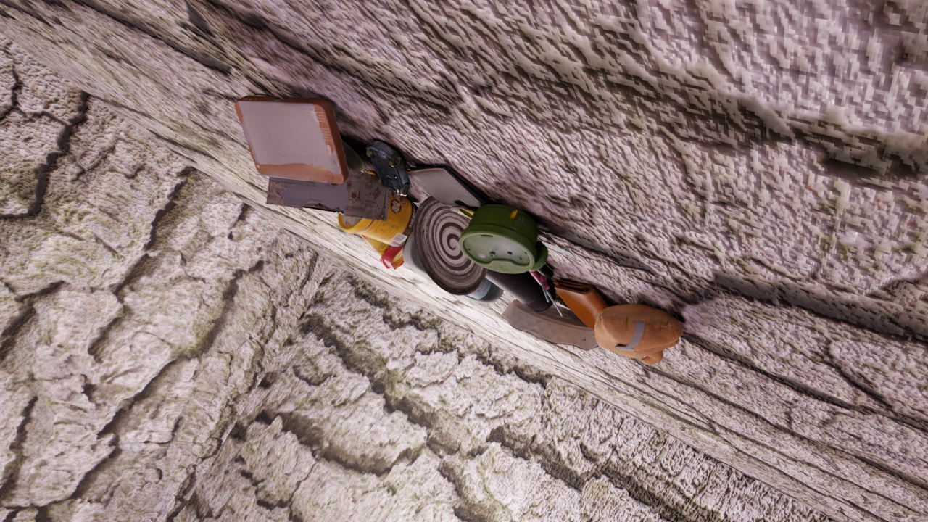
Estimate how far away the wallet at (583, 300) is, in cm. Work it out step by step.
Opposite edges: (554, 280), (595, 323)
Actual span parallel to the image plane ≈ 10.8 cm
Span in the image = √((595 - 554)² + (323 - 280)²) = 59 px
Focal length ≈ 670 px
Distance from the camera = focal length · actual span / span in the image = 670 · 10.8 / 59 = 122.6 cm
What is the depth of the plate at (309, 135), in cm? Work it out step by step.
Opposite edges: (252, 159), (361, 159)
Actual span parallel to the image plane ≈ 19.6 cm
Span in the image = 361 - 252 = 109 px
Distance from the camera = focal length · actual span / span in the image = 670 · 19.6 / 109 = 120.5 cm
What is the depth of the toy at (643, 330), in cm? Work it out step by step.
Opposite edges: (598, 314), (677, 343)
Actual span parallel to the image plane ≈ 14.2 cm
Span in the image = √((677 - 598)² + (343 - 314)²) = 84 px
Distance from the camera = focal length · actual span / span in the image = 670 · 14.2 / 84 = 113.3 cm
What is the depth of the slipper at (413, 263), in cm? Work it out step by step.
Opposite edges: (404, 248), (495, 300)
Actual span parallel to the image plane ≈ 20.1 cm
Span in the image = √((495 - 404)² + (300 - 248)²) = 105 px
Distance from the camera = focal length · actual span / span in the image = 670 · 20.1 / 105 = 128.3 cm
